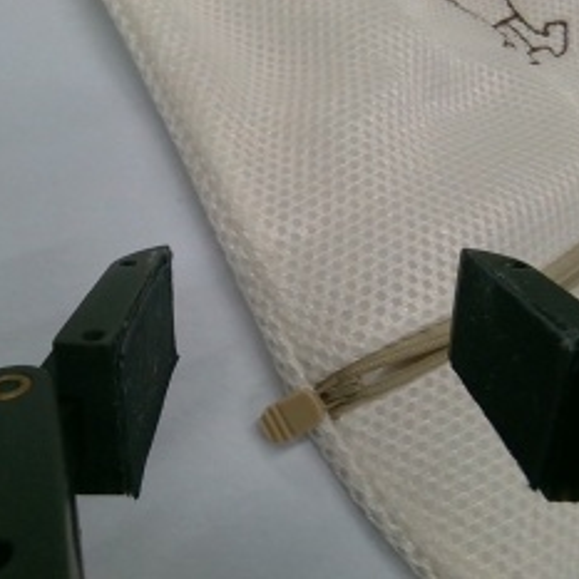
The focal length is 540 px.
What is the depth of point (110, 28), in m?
0.199
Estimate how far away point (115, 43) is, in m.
0.196
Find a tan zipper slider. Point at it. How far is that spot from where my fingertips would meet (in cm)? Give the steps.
Where the fingertips would meet: pixel (309, 290), depth ≈ 11.2 cm
Tan zipper slider: pixel (294, 413), depth ≈ 15.6 cm
Forward = object depth - fingertip depth = 15.6 - 11.2 = 4.4 cm
Right of the fingertips ≈ 0.0 cm
Down from the fingertips ≈ 3.6 cm
Distance = √(forward² + right² + down²) = √(4.4² + 0.0² + 3.6²) = 5.7 cm
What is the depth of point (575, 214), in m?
0.234
